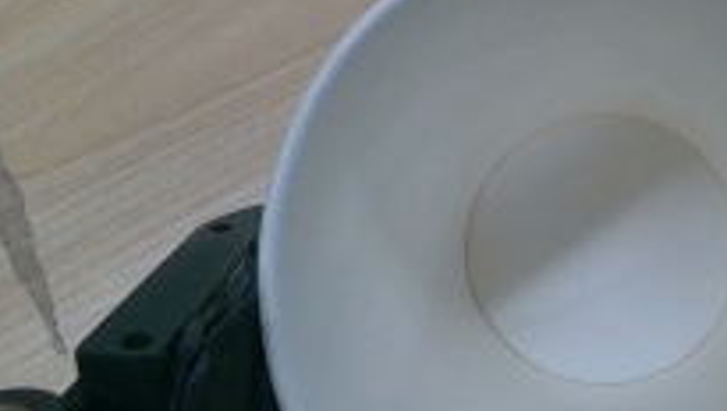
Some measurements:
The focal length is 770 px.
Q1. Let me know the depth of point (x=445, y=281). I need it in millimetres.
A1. 115

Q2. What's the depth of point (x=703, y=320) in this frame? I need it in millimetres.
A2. 107

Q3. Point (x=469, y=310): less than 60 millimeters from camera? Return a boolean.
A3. false

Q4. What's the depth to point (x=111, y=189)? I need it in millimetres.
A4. 179

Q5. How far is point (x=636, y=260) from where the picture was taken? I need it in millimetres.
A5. 113

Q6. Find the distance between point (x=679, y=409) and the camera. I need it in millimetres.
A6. 94

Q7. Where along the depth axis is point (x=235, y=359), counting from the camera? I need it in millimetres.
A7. 83

